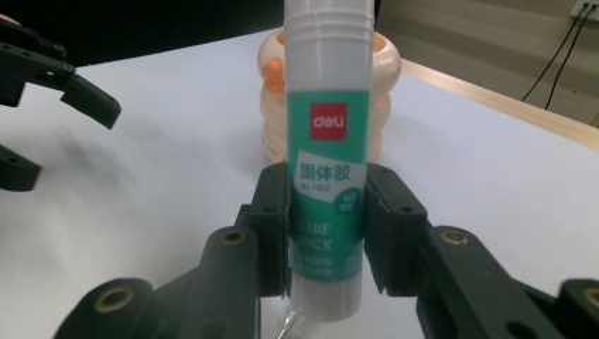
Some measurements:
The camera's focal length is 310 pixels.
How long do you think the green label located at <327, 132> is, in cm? 5.5 centimetres
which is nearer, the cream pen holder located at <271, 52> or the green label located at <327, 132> The green label
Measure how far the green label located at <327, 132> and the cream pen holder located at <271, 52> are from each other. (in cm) 13.1 centimetres
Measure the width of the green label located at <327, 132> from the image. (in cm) 2.0 centimetres
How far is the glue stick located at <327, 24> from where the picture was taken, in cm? 8.0 centimetres
